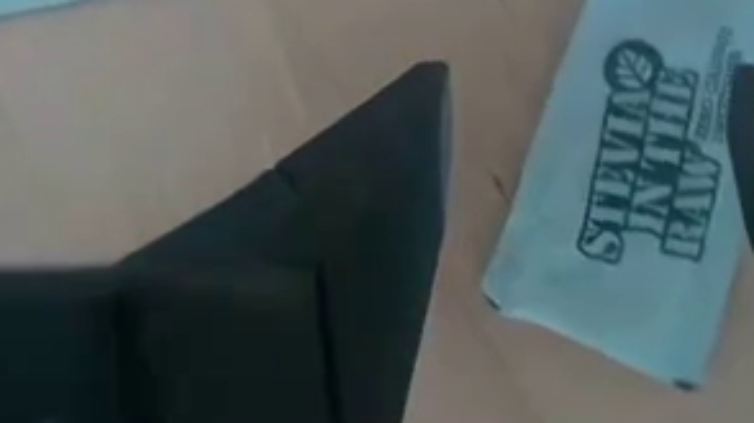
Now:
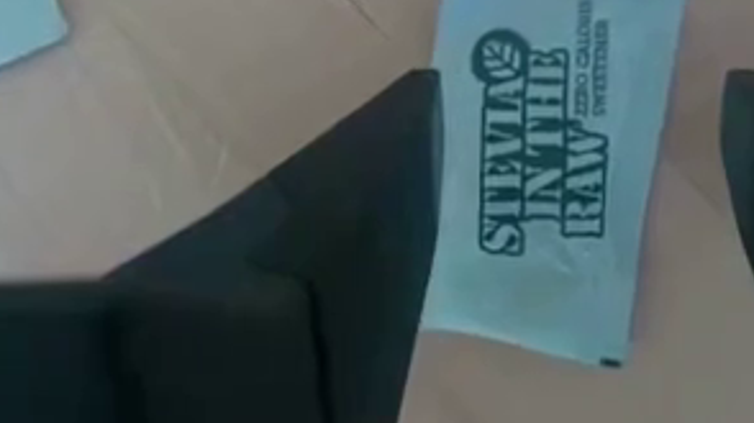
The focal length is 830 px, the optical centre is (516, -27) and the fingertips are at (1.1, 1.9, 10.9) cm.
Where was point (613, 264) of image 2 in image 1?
[705, 289]
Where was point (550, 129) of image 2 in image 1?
[668, 146]
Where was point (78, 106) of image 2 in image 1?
[205, 41]
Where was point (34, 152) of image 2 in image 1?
[157, 77]
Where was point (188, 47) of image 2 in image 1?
[323, 3]
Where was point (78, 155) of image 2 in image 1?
[198, 88]
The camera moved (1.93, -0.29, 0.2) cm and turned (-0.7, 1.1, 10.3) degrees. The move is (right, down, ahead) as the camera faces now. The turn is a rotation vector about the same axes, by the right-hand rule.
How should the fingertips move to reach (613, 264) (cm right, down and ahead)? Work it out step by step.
In image 1: (705, 289)
Lens distortion: small
With the camera's turn undone = (705, 289) rotated by (0.7, -1.1, -10.3) degrees = (740, 239)
Parallax in x = 740 - 613 = 127 px
Pixels from centre = 740 - 516 = 224 px
Depth = (focal length × move right - pixels from centre × move ahead) / parallax = (830 × 1.93 - 224 × 0.2) / 127 = (1601.9 - 44.8) / 127 = 1557.1 / 127 = 12.3 cm
Right of the camera = (x - centre x) × depth / focal length = (613 - 516) × 12.3 / 830 = 1.4 cm
Down from the camera = (y - centre y) × depth / focal length = (264 - (-27)) × 12.3 / 830 = 4.3 cm
Offset = (right, down, depth) - fingertips = (1.4, 4.3, 12.3) - (1.1, 1.9, 10.9) = (0.3, 2.4, 1.4) cm
Between the fingers? no
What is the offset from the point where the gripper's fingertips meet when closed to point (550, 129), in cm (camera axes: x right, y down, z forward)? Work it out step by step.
In image 1: (668, 146)
Lens distortion: small
With the camera's turn undone = (668, 146) rotated by (0.7, -1.1, -10.3) degrees = (679, 107)
Parallax in x = 679 - 550 = 129 px
Pixels from centre = 679 - 516 = 163 px
Depth = (focal length × move right - pixels from centre × move ahead) / parallax = (830 × 1.93 - 163 × 0.2) / 129 = (1601.9 - 32.6) / 129 = 1569.3 / 129 = 12.2 cm
Right of the camera = (x - centre x) × depth / focal length = (550 - 516) × 12.2 / 830 = 0.5 cm
Down from the camera = (y - centre y) × depth / focal length = (129 - (-27)) × 12.2 / 830 = 2.3 cm
Offset = (right, down, depth) - fingertips = (0.5, 2.3, 12.2) - (1.1, 1.9, 10.9) = (-0.6, 0.4, 1.3) cm
Between the fingers? maybe
